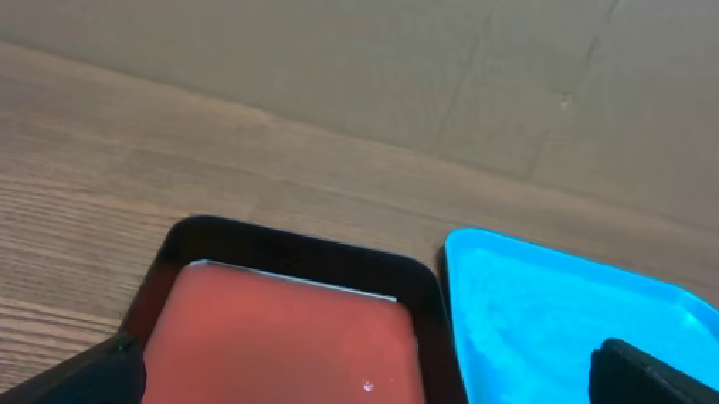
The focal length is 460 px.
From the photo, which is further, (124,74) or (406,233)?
(124,74)

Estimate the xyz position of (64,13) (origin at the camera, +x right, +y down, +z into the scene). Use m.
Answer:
(-0.340, -0.218, 0.532)

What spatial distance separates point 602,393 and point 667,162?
630 mm

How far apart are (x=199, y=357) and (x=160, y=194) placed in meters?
0.173

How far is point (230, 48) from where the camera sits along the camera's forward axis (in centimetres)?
54.5

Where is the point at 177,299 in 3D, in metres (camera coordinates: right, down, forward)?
(-0.117, 0.063, 0.299)

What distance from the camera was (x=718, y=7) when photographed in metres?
0.501

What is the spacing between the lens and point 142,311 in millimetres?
266

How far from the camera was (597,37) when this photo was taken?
522mm

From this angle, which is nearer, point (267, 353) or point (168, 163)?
point (267, 353)

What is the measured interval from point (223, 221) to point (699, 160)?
0.615 metres

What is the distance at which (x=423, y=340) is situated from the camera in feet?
1.055

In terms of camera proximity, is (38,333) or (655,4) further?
(655,4)

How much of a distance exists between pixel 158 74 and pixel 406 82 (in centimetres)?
30.3

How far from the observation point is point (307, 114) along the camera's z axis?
1.914 feet

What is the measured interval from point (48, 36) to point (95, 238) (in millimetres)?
357

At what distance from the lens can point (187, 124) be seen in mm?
504

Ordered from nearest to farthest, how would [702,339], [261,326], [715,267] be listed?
[261,326] < [702,339] < [715,267]

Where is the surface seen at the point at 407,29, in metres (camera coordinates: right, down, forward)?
(0.056, -0.199, 0.526)

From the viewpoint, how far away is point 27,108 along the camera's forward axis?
1.453ft

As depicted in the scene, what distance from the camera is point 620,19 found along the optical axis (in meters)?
0.511

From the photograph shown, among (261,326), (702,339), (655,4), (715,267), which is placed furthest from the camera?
(715,267)

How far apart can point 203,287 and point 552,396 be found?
25.6 cm
